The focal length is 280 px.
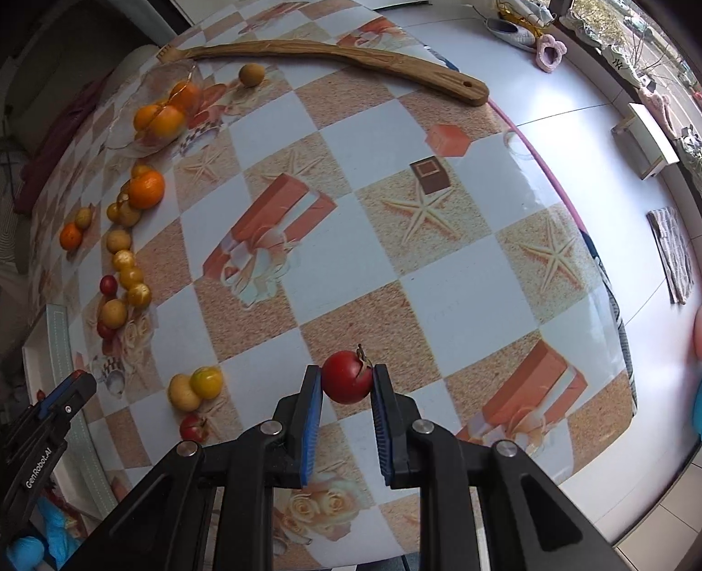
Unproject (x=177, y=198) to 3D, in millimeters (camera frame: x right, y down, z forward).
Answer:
(-152, -80, 205)

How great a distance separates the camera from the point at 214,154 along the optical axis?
205 mm

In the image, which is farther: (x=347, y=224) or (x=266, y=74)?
(x=266, y=74)

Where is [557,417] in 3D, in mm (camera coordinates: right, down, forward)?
(130, 79, 125)

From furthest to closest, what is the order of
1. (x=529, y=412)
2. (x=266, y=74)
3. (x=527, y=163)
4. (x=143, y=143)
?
(x=266, y=74) > (x=143, y=143) > (x=527, y=163) > (x=529, y=412)

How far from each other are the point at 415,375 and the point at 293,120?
20.7 cm

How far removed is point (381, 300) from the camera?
16.3cm

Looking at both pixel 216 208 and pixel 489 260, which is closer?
pixel 489 260

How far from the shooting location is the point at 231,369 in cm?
17.2

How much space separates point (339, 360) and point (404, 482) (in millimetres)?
56

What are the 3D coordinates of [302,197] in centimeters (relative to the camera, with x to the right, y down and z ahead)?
(-3.3, -5.9, 18.1)

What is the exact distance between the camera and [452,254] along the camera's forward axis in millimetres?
158

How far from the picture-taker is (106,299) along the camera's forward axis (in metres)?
0.21

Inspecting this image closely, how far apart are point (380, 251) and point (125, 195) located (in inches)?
9.91

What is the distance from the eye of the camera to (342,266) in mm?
170

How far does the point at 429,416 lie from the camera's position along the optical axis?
145 millimetres

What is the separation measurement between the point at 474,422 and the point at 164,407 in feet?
0.76

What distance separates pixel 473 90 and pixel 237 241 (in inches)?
8.38

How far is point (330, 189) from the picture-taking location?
0.587ft

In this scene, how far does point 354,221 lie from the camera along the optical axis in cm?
17.3

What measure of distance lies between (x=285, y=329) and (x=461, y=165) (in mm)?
158

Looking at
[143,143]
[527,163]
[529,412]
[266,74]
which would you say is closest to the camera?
[529,412]
